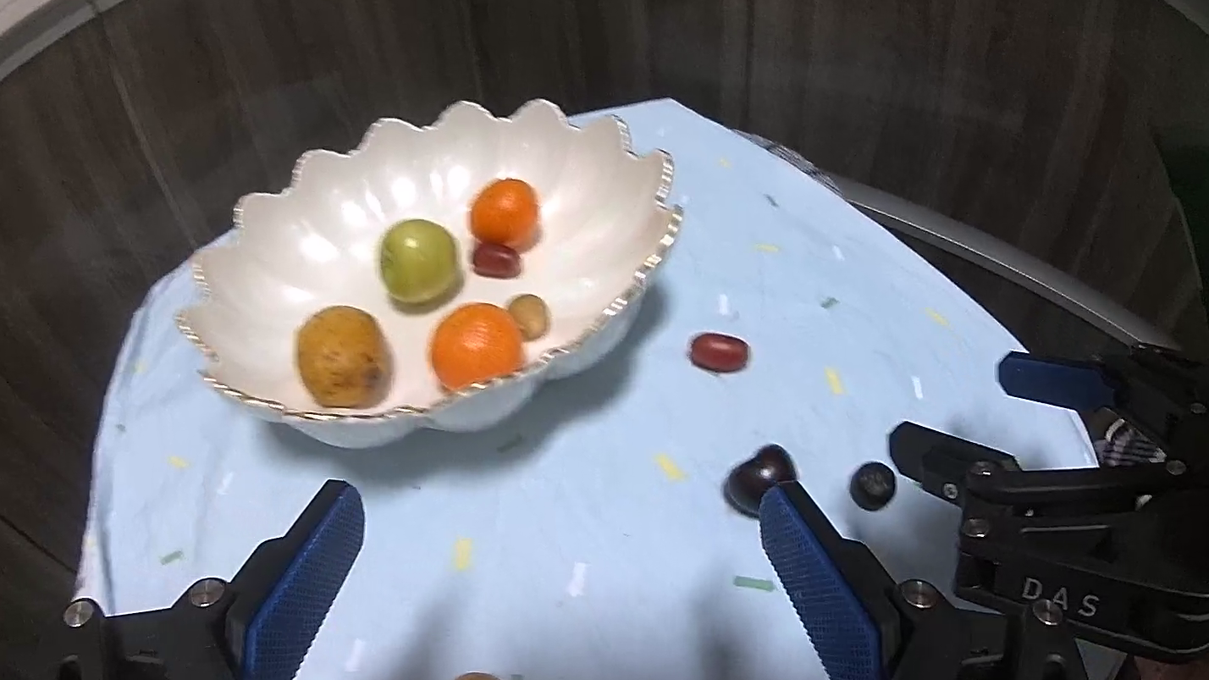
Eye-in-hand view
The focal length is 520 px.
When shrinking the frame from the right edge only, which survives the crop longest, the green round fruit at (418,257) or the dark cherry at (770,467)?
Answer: the green round fruit
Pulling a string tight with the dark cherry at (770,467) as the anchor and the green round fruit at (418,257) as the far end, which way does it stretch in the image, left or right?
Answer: left
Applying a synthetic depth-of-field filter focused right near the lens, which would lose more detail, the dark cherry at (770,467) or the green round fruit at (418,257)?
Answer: the green round fruit
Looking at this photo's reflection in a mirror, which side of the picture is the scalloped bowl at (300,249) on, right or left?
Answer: right
